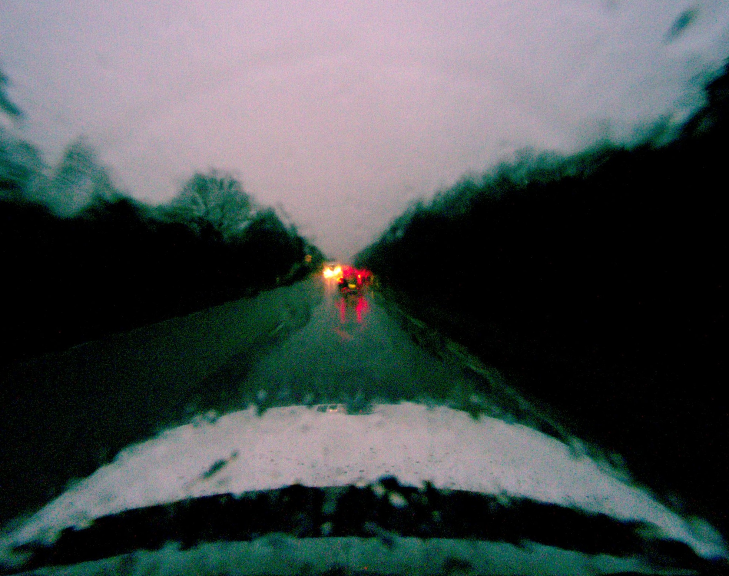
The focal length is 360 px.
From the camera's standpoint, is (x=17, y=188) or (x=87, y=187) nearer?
(x=17, y=188)

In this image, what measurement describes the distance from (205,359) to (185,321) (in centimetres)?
512

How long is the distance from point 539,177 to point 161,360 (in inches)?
619

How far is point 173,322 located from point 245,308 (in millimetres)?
3400

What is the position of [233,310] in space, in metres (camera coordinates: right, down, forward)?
(-5.06, 0.85, 13.60)

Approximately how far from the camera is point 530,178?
625 inches

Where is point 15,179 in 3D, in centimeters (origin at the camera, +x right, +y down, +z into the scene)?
(-1106, -337, 1049)

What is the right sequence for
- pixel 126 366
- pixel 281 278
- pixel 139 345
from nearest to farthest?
pixel 126 366 → pixel 139 345 → pixel 281 278

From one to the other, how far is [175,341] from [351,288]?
16.0m

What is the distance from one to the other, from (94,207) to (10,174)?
3.76 metres

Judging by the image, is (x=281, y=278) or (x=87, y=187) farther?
(x=281, y=278)

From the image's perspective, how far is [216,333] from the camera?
8.87 meters

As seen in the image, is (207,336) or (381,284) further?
(381,284)

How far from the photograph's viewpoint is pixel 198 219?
89.2 feet

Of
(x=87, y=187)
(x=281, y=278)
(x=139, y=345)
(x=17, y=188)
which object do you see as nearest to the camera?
(x=139, y=345)

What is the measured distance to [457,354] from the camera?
22.0 ft

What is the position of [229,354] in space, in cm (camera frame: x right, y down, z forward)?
(-252, 122, 661)

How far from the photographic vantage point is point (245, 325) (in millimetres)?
9984

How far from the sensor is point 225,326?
9.96 meters

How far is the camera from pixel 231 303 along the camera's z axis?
1769 cm

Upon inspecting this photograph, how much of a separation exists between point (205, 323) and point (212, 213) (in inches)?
1033

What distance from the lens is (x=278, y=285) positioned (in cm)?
3413

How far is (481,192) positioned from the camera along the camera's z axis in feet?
85.7
